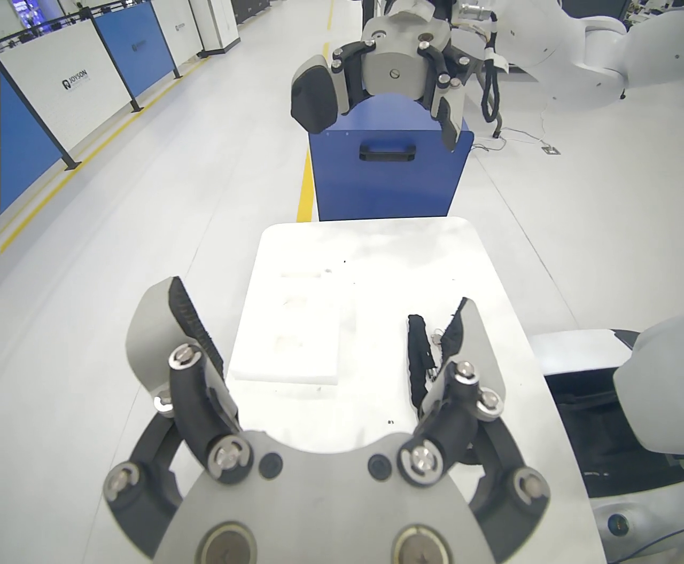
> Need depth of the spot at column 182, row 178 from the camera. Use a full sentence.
In camera coordinates, the spot at column 182, row 178 has a depth of 2.14 m.
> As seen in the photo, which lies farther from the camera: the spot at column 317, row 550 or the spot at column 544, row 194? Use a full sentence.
Comparing the spot at column 317, row 550 with the spot at column 544, row 194, the object at greater depth is the spot at column 544, row 194.
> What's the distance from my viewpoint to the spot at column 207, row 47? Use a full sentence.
The camera sees the spot at column 207, row 47 at a depth of 4.68 m.
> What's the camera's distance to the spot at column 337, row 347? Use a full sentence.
Relative to the camera, the spot at column 337, row 347 sits at a depth of 0.48 m.
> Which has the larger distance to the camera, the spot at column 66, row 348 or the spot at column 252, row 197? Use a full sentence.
Comparing the spot at column 66, row 348 with the spot at column 252, row 197, the object at greater depth is the spot at column 252, row 197.
